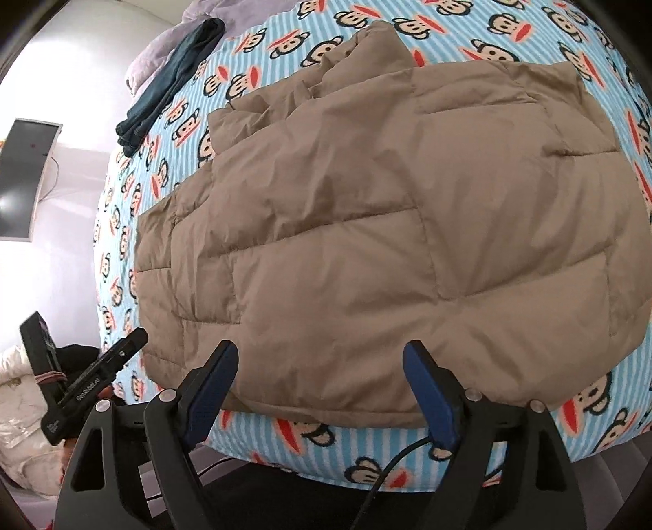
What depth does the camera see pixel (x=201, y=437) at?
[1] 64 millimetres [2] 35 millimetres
[1]

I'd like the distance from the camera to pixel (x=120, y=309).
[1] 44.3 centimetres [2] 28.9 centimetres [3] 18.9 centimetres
[1]

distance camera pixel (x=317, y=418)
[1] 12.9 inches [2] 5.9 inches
[2]

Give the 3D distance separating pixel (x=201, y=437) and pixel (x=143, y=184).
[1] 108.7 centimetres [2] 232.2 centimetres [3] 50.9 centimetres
[3]

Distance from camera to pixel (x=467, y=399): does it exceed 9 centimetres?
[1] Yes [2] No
[2]

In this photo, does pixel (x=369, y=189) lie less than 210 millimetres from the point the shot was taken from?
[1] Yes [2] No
[1]

